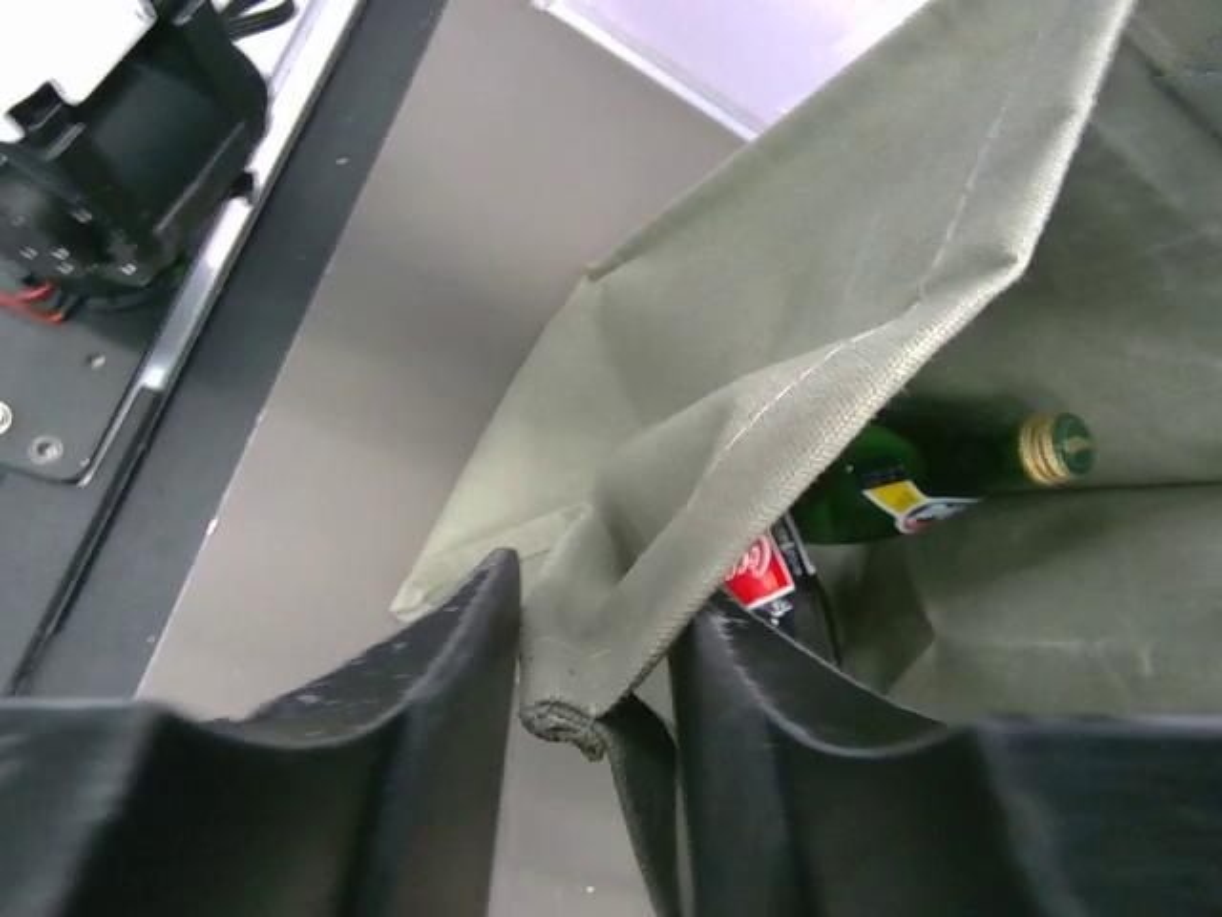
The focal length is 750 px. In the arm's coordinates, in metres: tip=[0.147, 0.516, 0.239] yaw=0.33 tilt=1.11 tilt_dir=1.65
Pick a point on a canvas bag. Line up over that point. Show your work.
Canvas bag: at (802, 325)
Going straight down, the gripper lands at: (592, 566)
Error right in the picture ~ 0.076 m
Error up in the picture ~ 0.071 m
Picture right, in the arm's axes = (cos(yaw), sin(yaw)) = (cos(0.33), sin(0.33)) = (0.946, 0.324)
Picture up, in the arm's axes = (-sin(yaw), cos(yaw)) = (-0.324, 0.946)
Move = error right * picture right + error up * picture up = 0.076 * (0.946, 0.324) + 0.071 * (-0.324, 0.946) = (0.049, 0.092) m
New position = tip + move = (0.147, 0.516) + (0.049, 0.092) = (0.196, 0.608) m
Distance to move = sqrt(0.049**2 + 0.092**2) = 0.104 m
Lined up before the move (within 0.02 m)? 0.104 >= 0.02, so no
